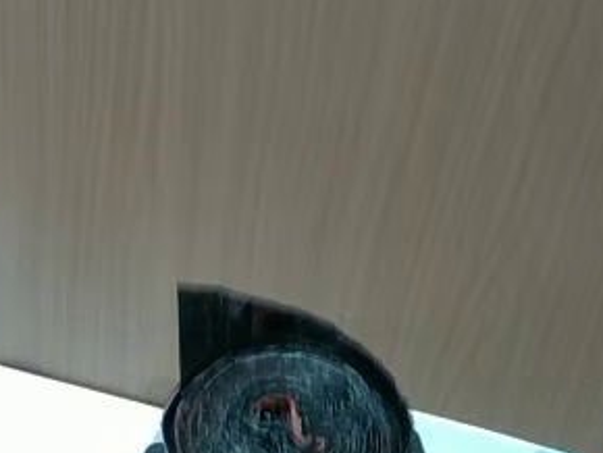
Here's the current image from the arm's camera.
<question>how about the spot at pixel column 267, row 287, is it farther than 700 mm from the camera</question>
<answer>no</answer>
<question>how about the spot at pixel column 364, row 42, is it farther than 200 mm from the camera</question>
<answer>yes</answer>
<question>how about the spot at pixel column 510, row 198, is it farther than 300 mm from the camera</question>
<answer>yes</answer>
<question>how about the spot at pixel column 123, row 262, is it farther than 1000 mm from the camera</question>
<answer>no</answer>
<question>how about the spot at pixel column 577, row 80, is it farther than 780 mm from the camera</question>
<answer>no</answer>
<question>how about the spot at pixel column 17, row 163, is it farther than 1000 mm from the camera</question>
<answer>no</answer>
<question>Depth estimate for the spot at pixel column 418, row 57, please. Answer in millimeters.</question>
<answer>382</answer>
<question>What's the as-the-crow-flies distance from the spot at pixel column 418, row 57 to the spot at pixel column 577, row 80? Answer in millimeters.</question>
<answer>71</answer>
